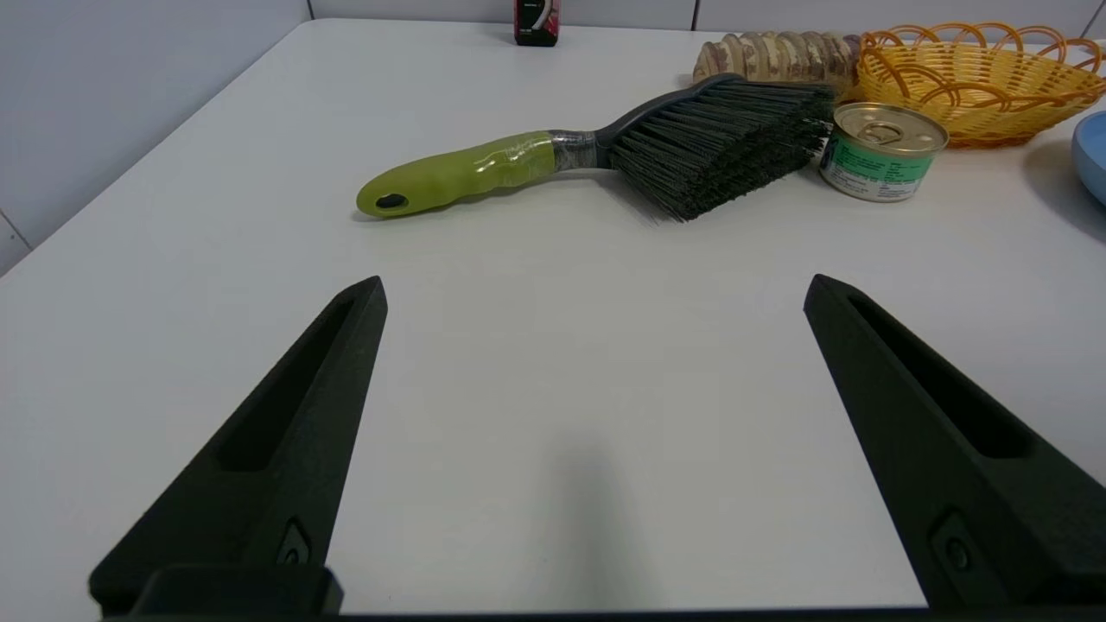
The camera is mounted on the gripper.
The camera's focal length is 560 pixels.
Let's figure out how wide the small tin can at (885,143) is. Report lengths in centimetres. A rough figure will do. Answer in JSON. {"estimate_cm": 6}
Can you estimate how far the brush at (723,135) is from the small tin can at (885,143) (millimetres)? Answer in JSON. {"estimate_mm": 110}
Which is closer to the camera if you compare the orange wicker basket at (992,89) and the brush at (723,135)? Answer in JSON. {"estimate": "brush"}
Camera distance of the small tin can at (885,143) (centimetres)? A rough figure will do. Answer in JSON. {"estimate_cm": 33}
